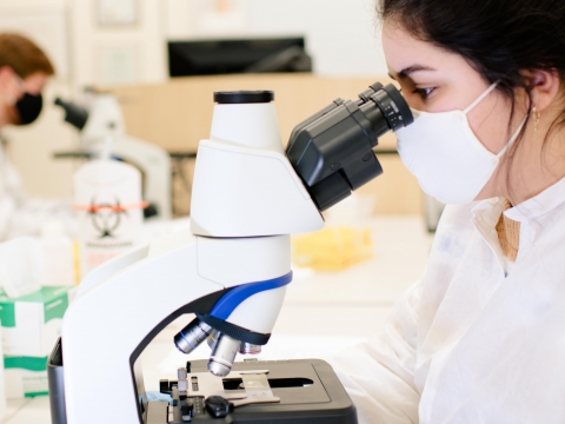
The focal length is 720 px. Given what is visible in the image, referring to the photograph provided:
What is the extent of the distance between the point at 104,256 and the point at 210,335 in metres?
0.69

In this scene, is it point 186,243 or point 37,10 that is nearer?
point 186,243

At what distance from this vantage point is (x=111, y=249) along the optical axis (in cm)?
136

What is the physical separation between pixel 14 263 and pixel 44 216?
4.31ft

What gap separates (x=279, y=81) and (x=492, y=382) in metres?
1.84

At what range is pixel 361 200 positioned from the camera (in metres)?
2.08

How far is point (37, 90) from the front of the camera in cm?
257

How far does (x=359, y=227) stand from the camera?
1873mm

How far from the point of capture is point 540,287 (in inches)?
30.0

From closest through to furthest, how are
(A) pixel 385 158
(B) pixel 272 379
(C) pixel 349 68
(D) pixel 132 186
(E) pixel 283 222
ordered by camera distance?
(E) pixel 283 222, (B) pixel 272 379, (D) pixel 132 186, (A) pixel 385 158, (C) pixel 349 68

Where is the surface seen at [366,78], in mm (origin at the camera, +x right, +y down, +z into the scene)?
(285, -457, 2492)

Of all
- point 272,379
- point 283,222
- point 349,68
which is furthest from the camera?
point 349,68

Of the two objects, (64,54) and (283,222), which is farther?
(64,54)

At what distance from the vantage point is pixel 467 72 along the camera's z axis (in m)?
0.83

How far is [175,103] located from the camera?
101 inches

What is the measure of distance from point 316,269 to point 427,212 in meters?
0.47

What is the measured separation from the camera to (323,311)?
1.42 meters

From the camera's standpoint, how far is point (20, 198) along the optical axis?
8.21 feet

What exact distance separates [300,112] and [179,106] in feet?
1.45

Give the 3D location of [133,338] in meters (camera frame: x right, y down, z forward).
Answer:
(-0.14, 0.12, 0.68)

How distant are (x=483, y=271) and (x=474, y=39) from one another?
0.30 meters

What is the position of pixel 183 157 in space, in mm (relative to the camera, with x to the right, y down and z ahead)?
(-353, -194, 2518)

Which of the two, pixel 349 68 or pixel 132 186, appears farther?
pixel 349 68
